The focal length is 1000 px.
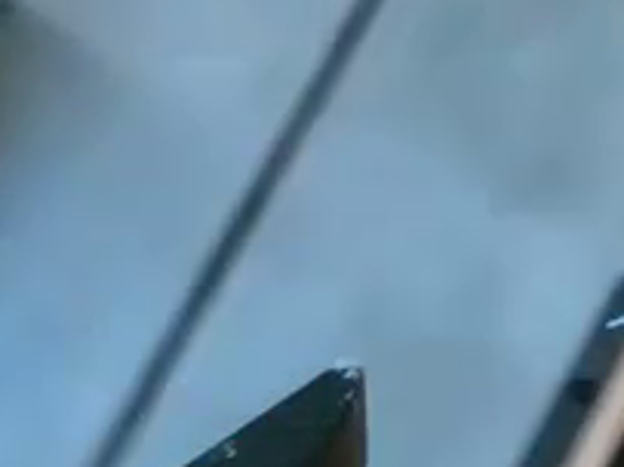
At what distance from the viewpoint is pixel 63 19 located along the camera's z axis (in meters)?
2.842

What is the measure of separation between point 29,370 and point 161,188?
49.7 centimetres

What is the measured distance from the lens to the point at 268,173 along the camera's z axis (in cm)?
209.6

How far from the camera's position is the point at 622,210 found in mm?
1541

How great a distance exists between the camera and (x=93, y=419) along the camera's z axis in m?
2.110

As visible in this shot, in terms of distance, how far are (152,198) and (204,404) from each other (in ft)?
1.840

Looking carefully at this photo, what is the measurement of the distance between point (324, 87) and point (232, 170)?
267mm

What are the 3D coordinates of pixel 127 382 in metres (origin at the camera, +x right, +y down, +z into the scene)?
(-0.365, 0.305, 2.095)

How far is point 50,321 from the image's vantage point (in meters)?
2.334

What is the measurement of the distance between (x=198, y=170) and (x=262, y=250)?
322 millimetres

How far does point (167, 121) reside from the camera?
7.808 ft

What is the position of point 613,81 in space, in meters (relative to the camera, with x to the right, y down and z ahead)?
(0.517, -0.261, 1.657)

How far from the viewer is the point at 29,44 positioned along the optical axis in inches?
114.07

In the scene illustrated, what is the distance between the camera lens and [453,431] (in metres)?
1.573

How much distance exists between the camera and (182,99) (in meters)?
2.373

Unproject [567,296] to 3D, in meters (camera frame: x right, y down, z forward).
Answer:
(0.408, 0.100, 1.543)

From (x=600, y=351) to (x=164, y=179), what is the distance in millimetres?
1518
